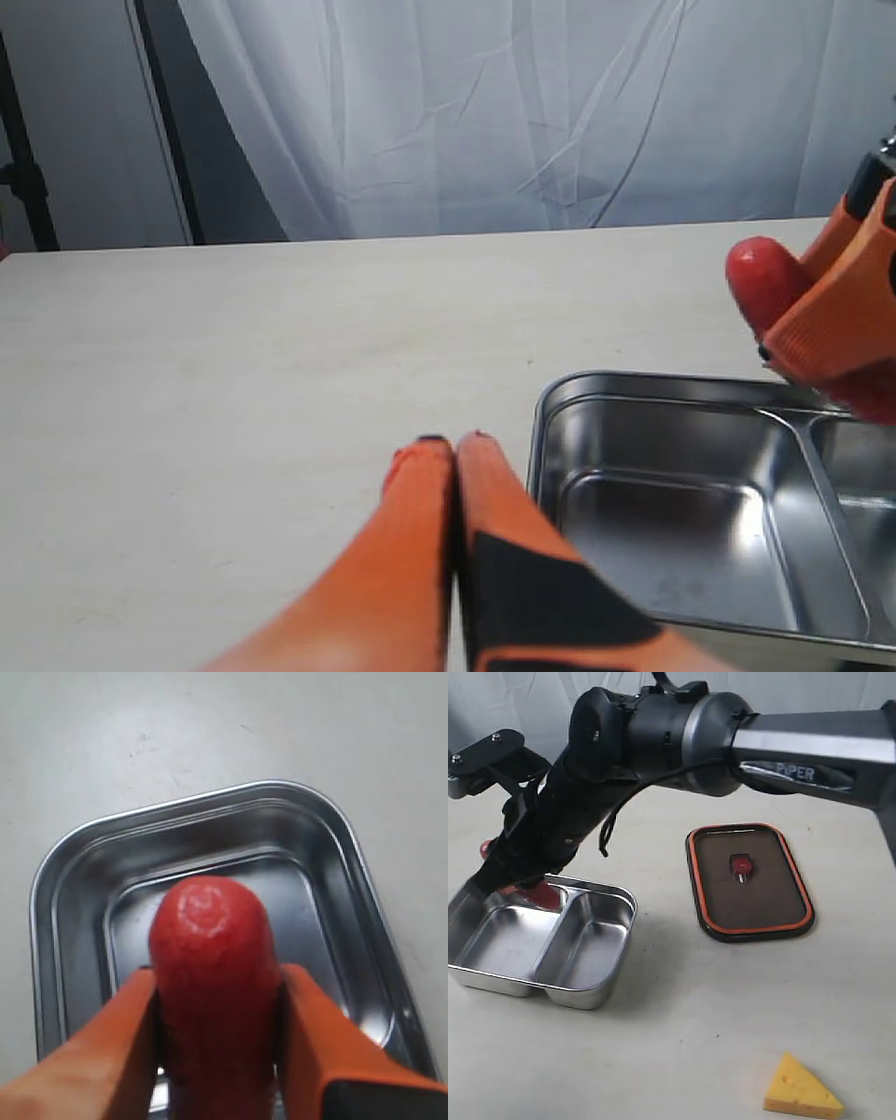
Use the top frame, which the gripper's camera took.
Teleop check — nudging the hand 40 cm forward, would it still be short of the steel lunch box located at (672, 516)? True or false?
False.

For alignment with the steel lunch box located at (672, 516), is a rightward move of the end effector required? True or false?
True.

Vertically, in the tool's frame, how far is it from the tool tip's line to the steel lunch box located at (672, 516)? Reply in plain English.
To line the gripper up with the steel lunch box located at (672, 516) in its own frame, it must move 16.5 cm down.

